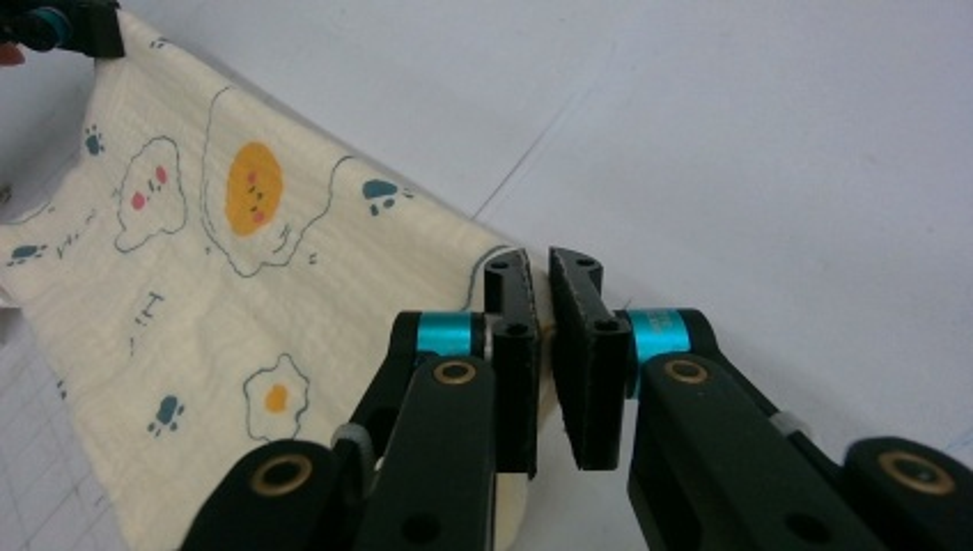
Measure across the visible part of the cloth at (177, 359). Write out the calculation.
Actual span ~ 14.7 cm
Edges: (103, 483), (316, 131)
Apparent span = sqrt((316 - 103)**2 + (483 - 131)**2) = 411 px
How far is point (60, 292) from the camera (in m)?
0.235
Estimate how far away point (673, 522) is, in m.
0.064
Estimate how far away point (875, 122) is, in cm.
13.4
